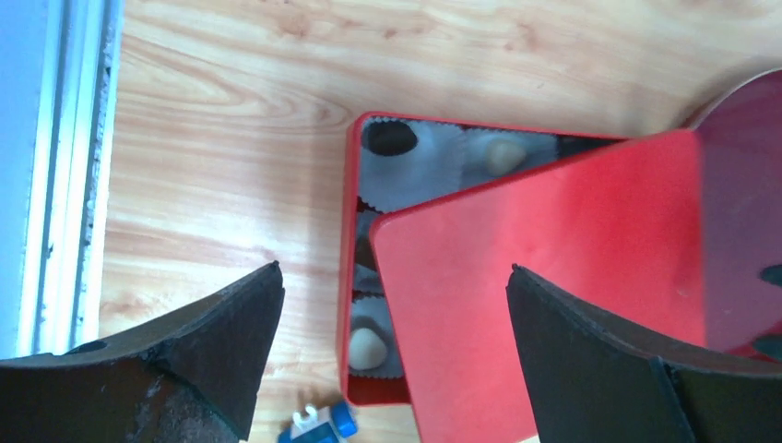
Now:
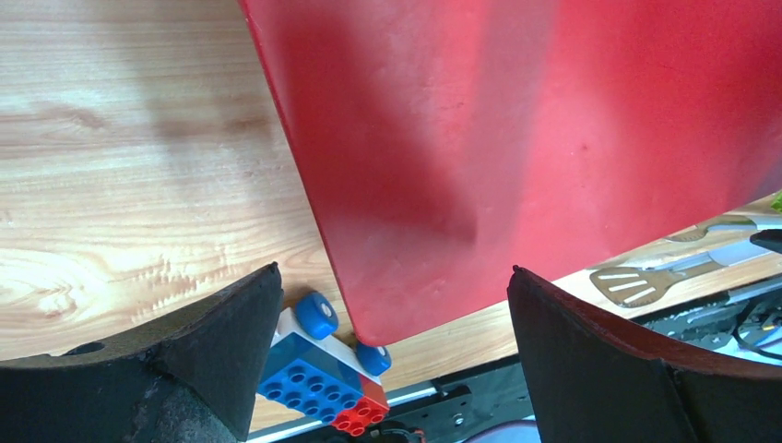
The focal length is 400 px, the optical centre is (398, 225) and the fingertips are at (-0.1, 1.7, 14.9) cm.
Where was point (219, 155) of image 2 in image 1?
[321, 287]
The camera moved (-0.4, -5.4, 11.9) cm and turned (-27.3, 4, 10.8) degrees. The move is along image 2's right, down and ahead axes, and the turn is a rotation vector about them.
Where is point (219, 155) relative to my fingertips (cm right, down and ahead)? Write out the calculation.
Same point in image 1: (321, 287)
Lens distortion: small
With the camera's turn undone = (321, 287) rotated by (27.3, -4, -10.8) degrees = (283, 109)
Shift in x = 283 − 219 = 64 px
Pixels from centre = 283 − 398 = -115 px
Depth = (focal length × move right − pixels from centre × move ahead) ÷ shift = (400 × (-0.4) − (-115) × 11.9) ÷ 64 = (-160 − (-1368.5)) ÷ 64 = 1208.5 ÷ 64 = 18.9 cm
Right of the camera = (x − centre x) × depth ÷ focal length = (219 − 398) × 18.9 ÷ 400 = -8.5 cm
Down from the camera = (y − centre y) × depth ÷ focal length = (155 − 225) × 18.9 ÷ 400 = -3.3 cm
From the fingertips = (right, down, depth) − fingertips = (-8.5, -3.3, 18.9) − (-0.1, 1.7, 14.9) = (-8.4, -5.0, 4.0) cm
Would the fingertips close on that exact spot? no
